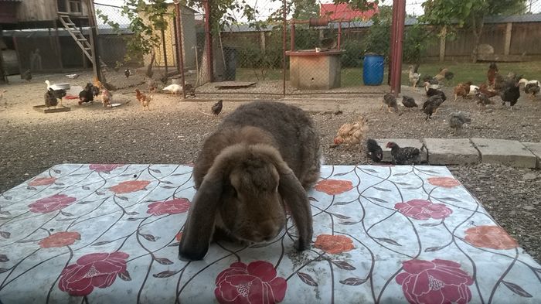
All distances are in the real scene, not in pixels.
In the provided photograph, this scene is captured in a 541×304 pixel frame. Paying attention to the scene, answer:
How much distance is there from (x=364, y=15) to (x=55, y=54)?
54.6ft

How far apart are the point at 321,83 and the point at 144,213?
32.6 ft

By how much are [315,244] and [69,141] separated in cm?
649

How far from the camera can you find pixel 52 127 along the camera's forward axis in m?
8.85

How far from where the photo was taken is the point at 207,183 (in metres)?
2.23

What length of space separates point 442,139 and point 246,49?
10.9 metres

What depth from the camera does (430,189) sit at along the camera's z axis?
11.9 ft

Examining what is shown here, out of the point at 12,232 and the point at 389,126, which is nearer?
the point at 12,232

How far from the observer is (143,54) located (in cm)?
1501

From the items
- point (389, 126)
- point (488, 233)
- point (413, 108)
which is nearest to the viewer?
point (488, 233)

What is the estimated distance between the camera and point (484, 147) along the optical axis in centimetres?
582

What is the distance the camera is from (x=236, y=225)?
7.11 feet

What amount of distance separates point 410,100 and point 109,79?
12931mm

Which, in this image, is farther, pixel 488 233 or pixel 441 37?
pixel 441 37

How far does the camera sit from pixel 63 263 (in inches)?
101

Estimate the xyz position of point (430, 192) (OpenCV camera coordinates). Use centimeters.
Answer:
(144, 36, 356)

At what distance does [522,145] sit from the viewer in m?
5.92

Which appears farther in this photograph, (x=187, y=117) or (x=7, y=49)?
(x=7, y=49)

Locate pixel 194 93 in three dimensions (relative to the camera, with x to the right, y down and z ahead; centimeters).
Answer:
(-224, -170, 1164)

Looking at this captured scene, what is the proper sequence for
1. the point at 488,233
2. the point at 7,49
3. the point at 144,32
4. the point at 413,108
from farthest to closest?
1. the point at 7,49
2. the point at 144,32
3. the point at 413,108
4. the point at 488,233

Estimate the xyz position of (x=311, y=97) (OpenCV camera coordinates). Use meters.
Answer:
(1.16, -1.54, 11.30)

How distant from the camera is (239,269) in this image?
246 cm

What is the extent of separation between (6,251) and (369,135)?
20.0 feet
